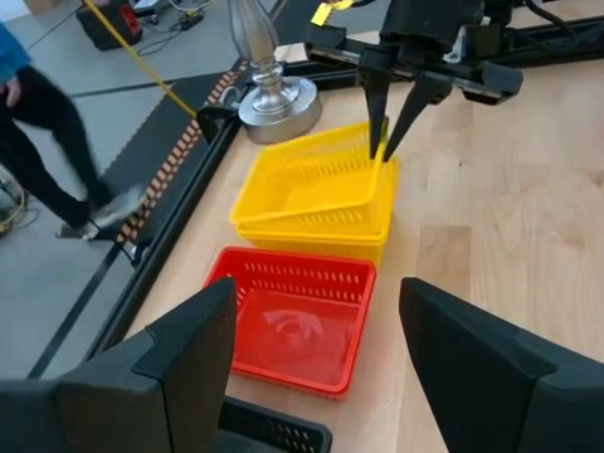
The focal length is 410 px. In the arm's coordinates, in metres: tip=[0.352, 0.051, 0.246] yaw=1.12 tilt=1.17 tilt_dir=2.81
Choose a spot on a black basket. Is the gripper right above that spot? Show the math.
Black basket: pixel (259, 429)
Spot straight below the gripper: below the picture
Gap right in the picture: about -0.091 m
Gap up in the picture: about 0.050 m
Picture right, in the arm's axes = (cos(yaw), sin(yaw)) = (cos(1.12), sin(1.12)) = (0.436, 0.900)
Picture up, in the arm's axes = (-sin(yaw), cos(yaw)) = (-0.900, 0.436)
Move = gap right * picture right + gap up * picture up = -0.091 * (0.436, 0.900) + 0.050 * (-0.900, 0.436) = (-0.085, -0.060) m
New position = tip + move = (0.352, 0.051) + (-0.085, -0.060) = (0.267, -0.009) m
Length of the move = sqrt((-0.085)^2 + (-0.060)^2) = 0.104 m
Lined up (within 0.02 m)? 0.104 >= 0.02, so no
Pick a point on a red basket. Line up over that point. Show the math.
Red basket: pixel (301, 291)
Spot straight below the gripper: below the picture
Gap right in the picture: about -0.056 m
Gap up in the picture: about 0.180 m
Picture right, in the arm's axes = (cos(yaw), sin(yaw)) = (cos(1.12), sin(1.12)) = (0.436, 0.900)
Picture up, in the arm's axes = (-sin(yaw), cos(yaw)) = (-0.900, 0.436)
Move = gap right * picture right + gap up * picture up = -0.056 * (0.436, 0.900) + 0.180 * (-0.900, 0.436) = (-0.186, 0.028) m
New position = tip + move = (0.352, 0.051) + (-0.186, 0.028) = (0.166, 0.079) m
Length of the move = sqrt((-0.186)^2 + 0.028^2) = 0.188 m
Lined up before moving (within 0.02 m)? 0.188 >= 0.02, so no
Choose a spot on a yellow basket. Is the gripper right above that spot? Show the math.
Yellow basket: pixel (307, 194)
Spot straight below the gripper: below the picture
Gap right in the picture: about -0.041 m
Gap up in the picture: about 0.312 m
Picture right, in the arm's axes = (cos(yaw), sin(yaw)) = (cos(1.12), sin(1.12)) = (0.436, 0.900)
Picture up, in the arm's axes = (-sin(yaw), cos(yaw)) = (-0.900, 0.436)
Move = gap right * picture right + gap up * picture up = -0.041 * (0.436, 0.900) + 0.312 * (-0.900, 0.436) = (-0.299, 0.099) m
New position = tip + move = (0.352, 0.051) + (-0.299, 0.099) = (0.053, 0.150) m
Length of the move = sqrt((-0.299)^2 + 0.099^2) = 0.315 m
Lined up (within 0.02 m)? 0.315 >= 0.02, so no
